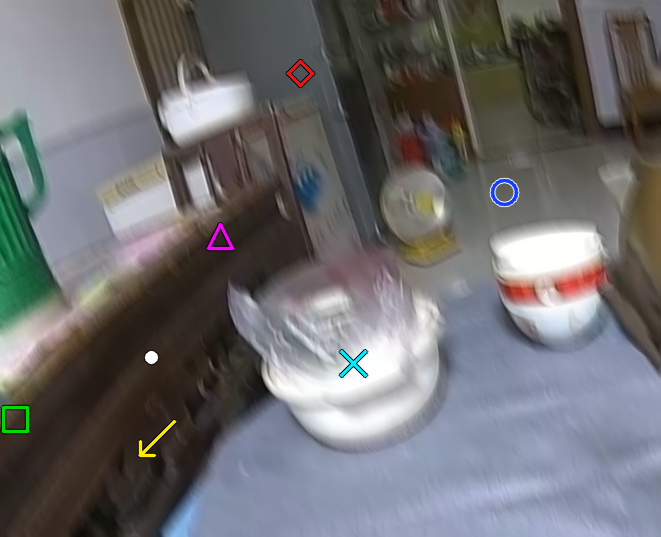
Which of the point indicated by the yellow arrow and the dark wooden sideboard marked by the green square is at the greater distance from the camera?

the point indicated by the yellow arrow

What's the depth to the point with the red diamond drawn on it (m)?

2.835 meters

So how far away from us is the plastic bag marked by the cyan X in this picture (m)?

0.483 meters

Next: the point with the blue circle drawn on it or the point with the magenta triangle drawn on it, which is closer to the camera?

the point with the magenta triangle drawn on it

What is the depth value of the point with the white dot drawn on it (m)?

0.597 meters

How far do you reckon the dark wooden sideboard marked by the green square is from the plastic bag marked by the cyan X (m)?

0.295 meters

